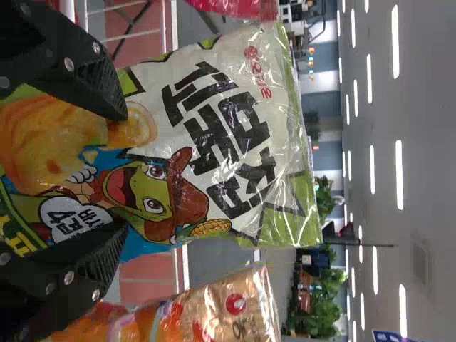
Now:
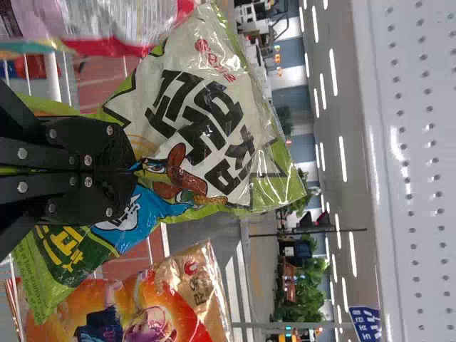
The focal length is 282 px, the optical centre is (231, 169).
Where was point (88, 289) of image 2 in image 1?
[86, 320]
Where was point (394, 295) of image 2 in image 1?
out of view
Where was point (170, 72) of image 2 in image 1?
moved
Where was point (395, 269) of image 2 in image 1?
out of view
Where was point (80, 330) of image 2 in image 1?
out of view
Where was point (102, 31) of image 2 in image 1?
out of view
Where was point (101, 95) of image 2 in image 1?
[128, 54]
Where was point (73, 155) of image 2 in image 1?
moved
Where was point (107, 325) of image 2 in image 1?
out of view
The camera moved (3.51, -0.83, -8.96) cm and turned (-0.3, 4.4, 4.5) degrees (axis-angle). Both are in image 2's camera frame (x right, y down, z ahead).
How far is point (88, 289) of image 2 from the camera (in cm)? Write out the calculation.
Same point in image 1: (86, 320)
Lens distortion: small
Corrected for the turn = (86, 320) rotated by (0.3, -4.4, -4.5) degrees = (71, 337)
Shift in y = 337 - 289 = 48 px
Pixels from centre = 337 - 169 = 168 px
Depth = (focal length * move down - pixels from centre * move ahead) / shift = (282 * (-0.83) - 168 * (-8.96)) / 48 = (-234.06 - (-1505.28)) / 48 = 1271.22 / 48 = 26.5 cm
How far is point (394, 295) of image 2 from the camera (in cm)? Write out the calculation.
Same point in image 1: out of view, so can't triangulate
Depth ≈ 26.6 cm
